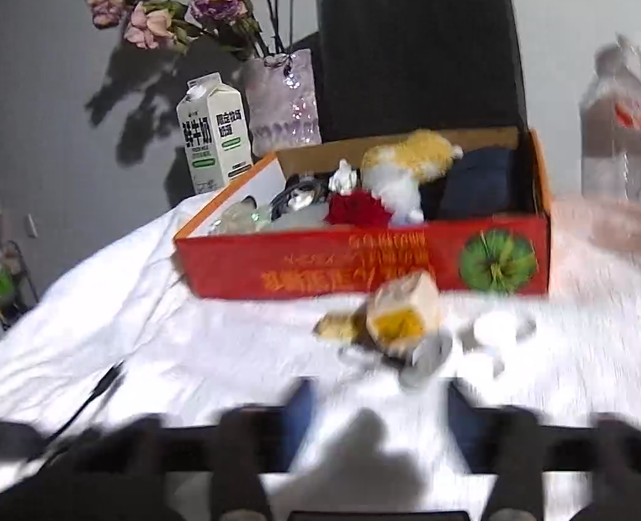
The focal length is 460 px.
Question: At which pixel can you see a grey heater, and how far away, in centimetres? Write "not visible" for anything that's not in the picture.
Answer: not visible

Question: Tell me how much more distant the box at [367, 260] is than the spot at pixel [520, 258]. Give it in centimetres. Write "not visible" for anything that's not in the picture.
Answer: 4.6 centimetres.

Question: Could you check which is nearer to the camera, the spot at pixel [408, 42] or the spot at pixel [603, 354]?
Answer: The spot at pixel [603, 354].

